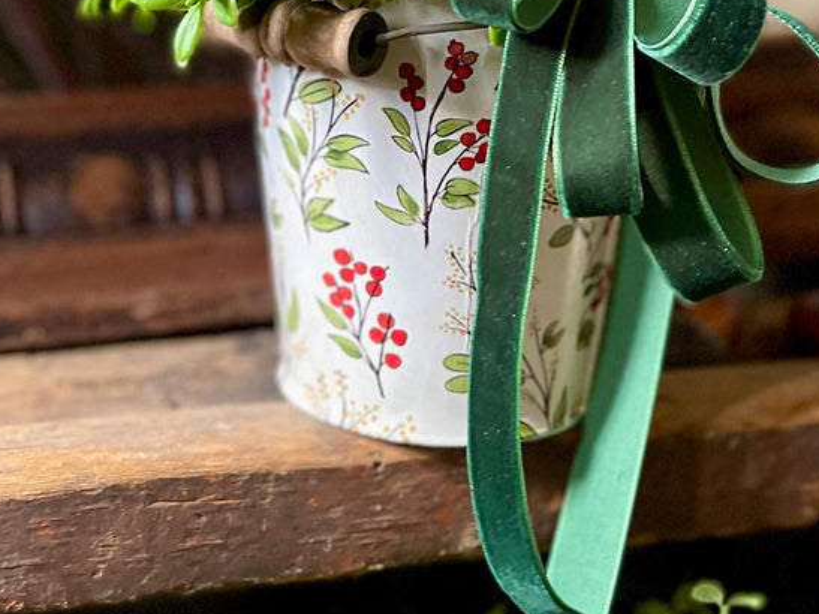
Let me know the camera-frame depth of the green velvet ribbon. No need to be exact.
53 centimeters
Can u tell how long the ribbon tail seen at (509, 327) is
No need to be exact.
15 centimeters
